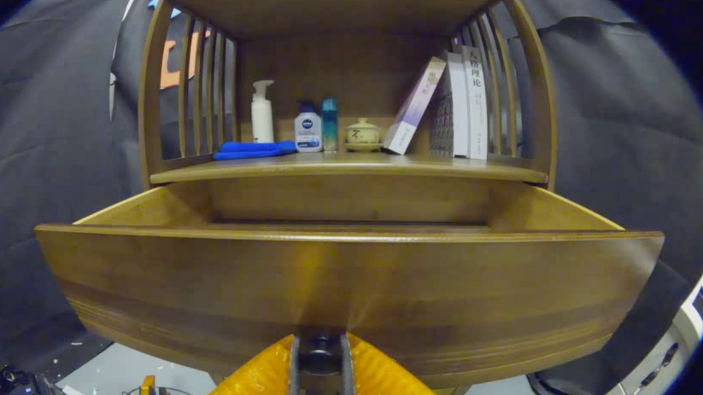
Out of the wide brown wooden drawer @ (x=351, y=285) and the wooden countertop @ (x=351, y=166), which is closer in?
The wide brown wooden drawer
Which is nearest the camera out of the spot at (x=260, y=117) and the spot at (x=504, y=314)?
The spot at (x=504, y=314)
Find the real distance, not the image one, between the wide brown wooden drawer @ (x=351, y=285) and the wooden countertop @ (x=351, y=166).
21 cm
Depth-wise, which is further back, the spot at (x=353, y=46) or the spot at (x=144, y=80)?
The spot at (x=353, y=46)
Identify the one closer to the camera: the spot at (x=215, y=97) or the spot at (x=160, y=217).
The spot at (x=160, y=217)
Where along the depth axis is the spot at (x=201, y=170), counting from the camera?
32 cm
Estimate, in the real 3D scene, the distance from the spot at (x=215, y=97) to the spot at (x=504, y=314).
64 cm
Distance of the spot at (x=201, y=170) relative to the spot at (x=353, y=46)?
51 cm
